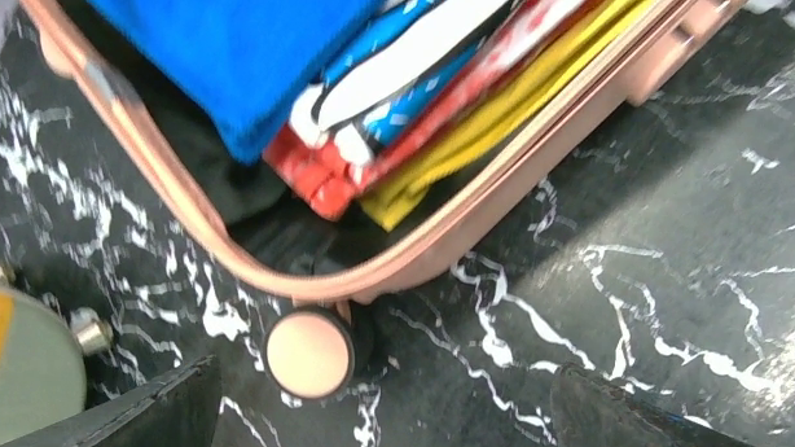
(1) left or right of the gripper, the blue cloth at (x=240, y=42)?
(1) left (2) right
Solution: (1) left
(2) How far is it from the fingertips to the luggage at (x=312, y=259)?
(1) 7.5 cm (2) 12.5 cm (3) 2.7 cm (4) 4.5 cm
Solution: (2) 12.5 cm
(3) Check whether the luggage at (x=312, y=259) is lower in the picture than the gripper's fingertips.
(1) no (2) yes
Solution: (1) no
